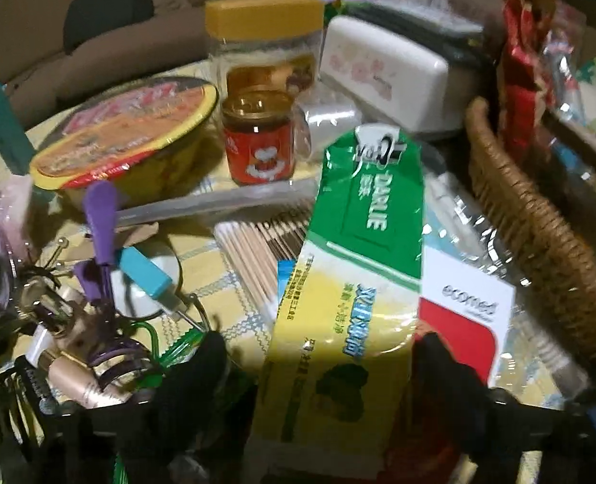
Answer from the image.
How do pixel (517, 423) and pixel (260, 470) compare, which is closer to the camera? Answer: pixel (517, 423)
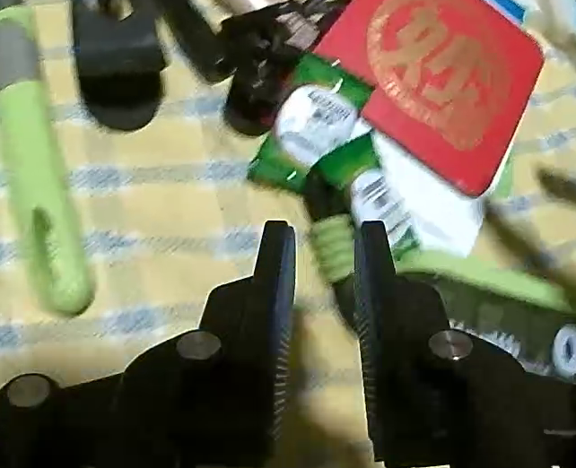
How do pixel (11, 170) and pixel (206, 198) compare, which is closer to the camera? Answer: pixel (11, 170)
